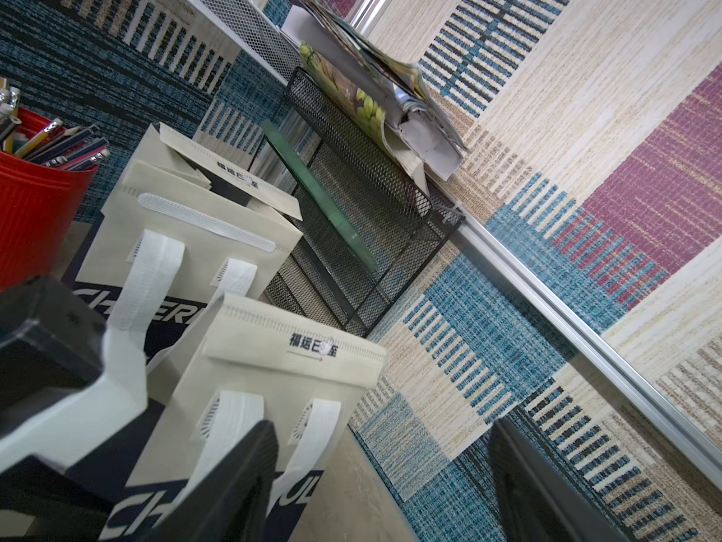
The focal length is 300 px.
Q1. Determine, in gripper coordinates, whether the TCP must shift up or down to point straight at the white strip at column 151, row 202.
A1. Up.

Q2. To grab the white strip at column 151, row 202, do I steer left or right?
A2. Left.

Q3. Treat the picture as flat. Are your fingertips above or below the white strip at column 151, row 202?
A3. Below.

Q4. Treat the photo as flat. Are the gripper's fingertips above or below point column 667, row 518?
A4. Above.

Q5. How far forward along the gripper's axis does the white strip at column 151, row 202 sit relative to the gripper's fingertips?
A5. 12.4 centimeters.

